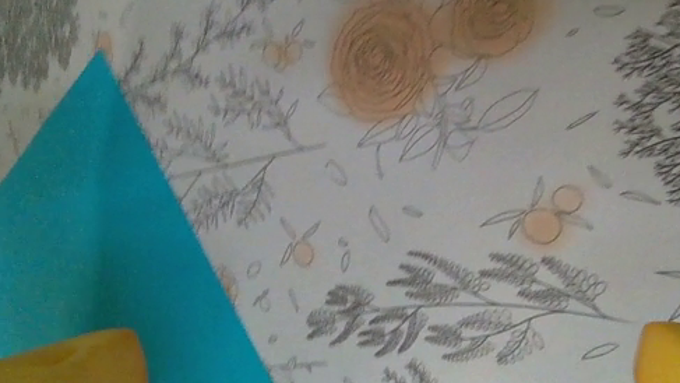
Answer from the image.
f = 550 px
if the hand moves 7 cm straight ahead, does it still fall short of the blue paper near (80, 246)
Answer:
Yes.
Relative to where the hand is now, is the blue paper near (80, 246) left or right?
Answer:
Left.
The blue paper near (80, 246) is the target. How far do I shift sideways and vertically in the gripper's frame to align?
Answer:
15.2 cm to the left / 8.9 cm down.
